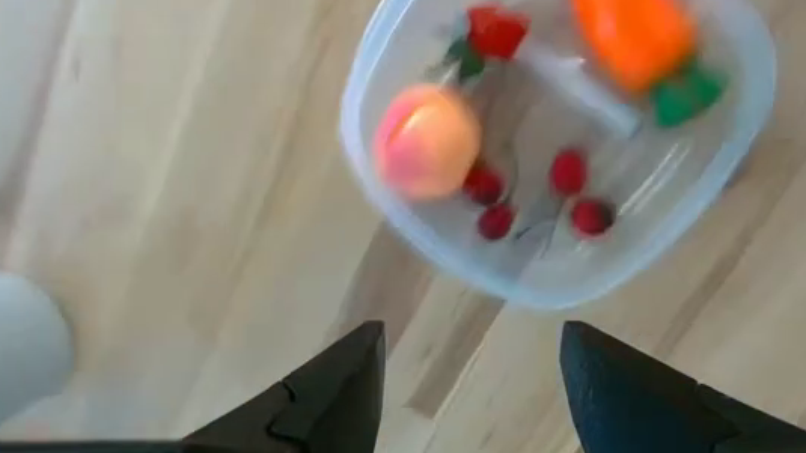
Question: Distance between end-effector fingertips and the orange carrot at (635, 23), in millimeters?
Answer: Distance is 172 millimeters.

